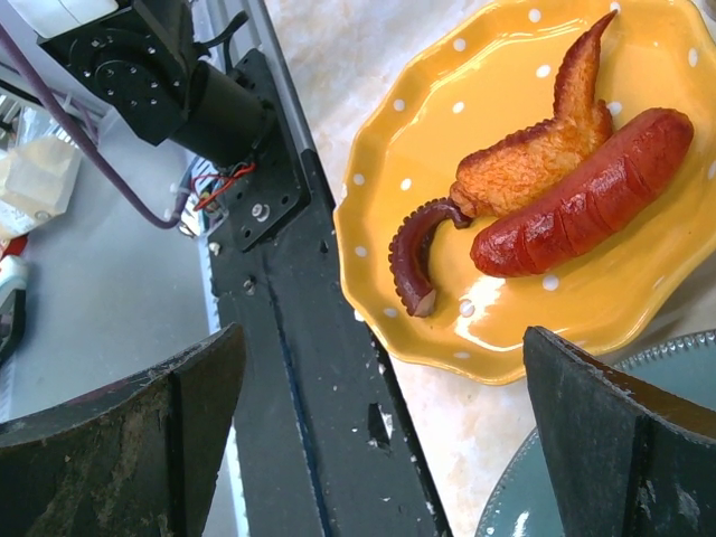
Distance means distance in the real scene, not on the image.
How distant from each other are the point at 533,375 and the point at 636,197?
3.26 inches

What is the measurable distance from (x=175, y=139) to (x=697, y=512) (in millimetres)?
366

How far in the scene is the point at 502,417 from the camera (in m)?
0.207

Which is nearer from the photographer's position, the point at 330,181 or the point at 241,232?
the point at 330,181

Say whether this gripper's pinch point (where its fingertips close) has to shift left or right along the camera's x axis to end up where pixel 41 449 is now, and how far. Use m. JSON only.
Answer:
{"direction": "left", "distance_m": 0.050}

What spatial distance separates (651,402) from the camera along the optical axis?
85mm

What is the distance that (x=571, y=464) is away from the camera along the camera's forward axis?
108mm

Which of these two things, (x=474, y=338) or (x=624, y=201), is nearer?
(x=624, y=201)

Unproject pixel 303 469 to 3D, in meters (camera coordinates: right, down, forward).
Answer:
(-0.029, 0.109, 0.264)

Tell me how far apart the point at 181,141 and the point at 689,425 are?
0.357m

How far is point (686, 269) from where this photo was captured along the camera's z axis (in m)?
0.155

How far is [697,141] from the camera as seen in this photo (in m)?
0.176

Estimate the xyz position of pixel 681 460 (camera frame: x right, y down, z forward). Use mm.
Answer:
(47, 28, 66)

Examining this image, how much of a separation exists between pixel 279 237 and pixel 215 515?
0.181m

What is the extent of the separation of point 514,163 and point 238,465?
0.778 ft

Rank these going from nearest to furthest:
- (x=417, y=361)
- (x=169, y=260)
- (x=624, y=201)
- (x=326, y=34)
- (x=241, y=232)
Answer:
1. (x=624, y=201)
2. (x=417, y=361)
3. (x=241, y=232)
4. (x=326, y=34)
5. (x=169, y=260)

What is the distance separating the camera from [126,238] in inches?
19.90

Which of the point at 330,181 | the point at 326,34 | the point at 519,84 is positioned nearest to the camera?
the point at 519,84

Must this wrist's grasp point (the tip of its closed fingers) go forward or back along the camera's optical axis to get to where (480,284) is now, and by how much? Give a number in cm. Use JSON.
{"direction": "forward", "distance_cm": 7.4}

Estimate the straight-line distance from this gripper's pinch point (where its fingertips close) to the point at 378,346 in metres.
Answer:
0.116

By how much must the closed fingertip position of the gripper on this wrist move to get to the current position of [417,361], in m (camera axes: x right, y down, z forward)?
(0.019, 0.020, 0.065)

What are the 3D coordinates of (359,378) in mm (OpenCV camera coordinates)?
(1, 60, 263)

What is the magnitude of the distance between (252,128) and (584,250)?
0.269 m

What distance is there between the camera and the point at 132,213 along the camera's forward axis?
0.514 metres

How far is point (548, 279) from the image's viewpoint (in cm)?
20.2

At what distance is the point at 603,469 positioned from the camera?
91 millimetres
